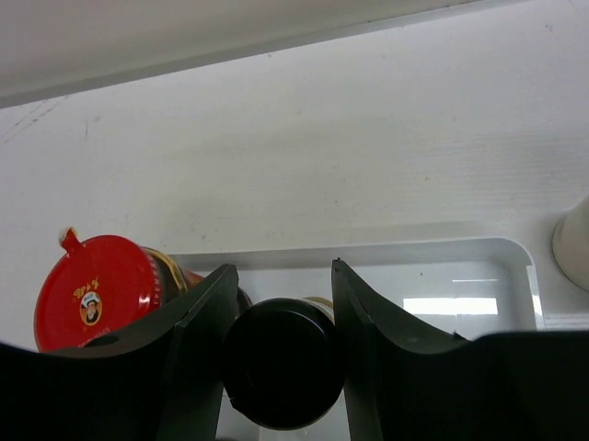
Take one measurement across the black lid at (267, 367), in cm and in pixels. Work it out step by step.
Physical size ≈ 3.6 cm
Endpoints: (223, 377), (340, 351)
Size in pixels = sqrt((340 - 223)^2 + (377 - 351)^2) = 120 px
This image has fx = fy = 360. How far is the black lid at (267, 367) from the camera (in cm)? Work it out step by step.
Distance = focal length * physical size / size in pixels = 360 * 3.6 / 120 = 10.8 cm
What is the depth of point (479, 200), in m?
0.266
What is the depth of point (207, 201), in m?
0.333
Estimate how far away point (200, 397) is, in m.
0.094
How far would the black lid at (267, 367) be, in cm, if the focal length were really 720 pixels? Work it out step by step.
Distance = focal length * physical size / size in pixels = 720 * 3.6 / 120 = 21.6 cm
